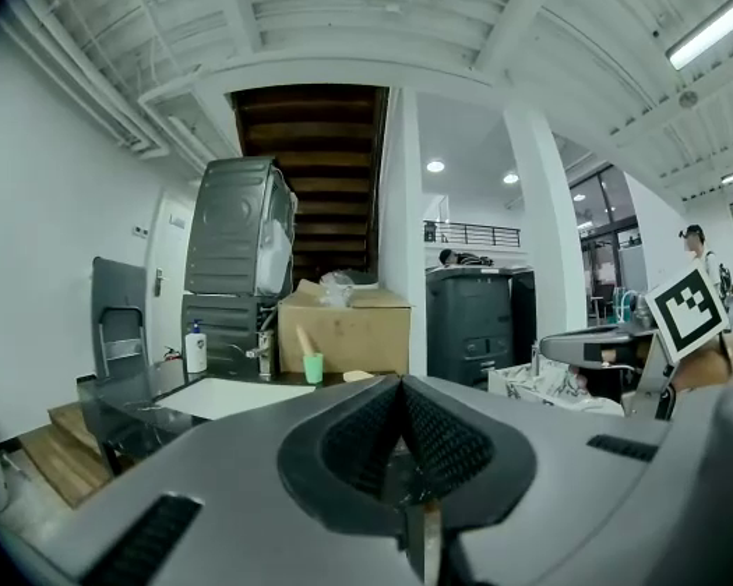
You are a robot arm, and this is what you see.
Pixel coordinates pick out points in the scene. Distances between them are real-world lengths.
[request] What distance separates the point at (469, 346) from the point at (400, 278)? Roughly is fine.
[reply] Just about 59 centimetres.
[request] Quick one: how much further out is the point at (328, 103) than the point at (402, 81)? Roughly is fine.
[reply] Roughly 28 centimetres.
[request] What is the distance between the camera and the point at (411, 242)? Roughly is fine.
[reply] It's roughly 109 centimetres from the lens.
[request] How far off is the point at (503, 297) from whoever took this picture? Roughly is fine.
[reply] Roughly 119 centimetres.
[request] Between the point at (503, 297) and the point at (402, 81), what's the distance? Roughly is fine.
[reply] Roughly 171 centimetres in a straight line.
[request] How far off is the point at (469, 346) from whoever took this picture? Roughly is fine.
[reply] It's about 115 centimetres away.
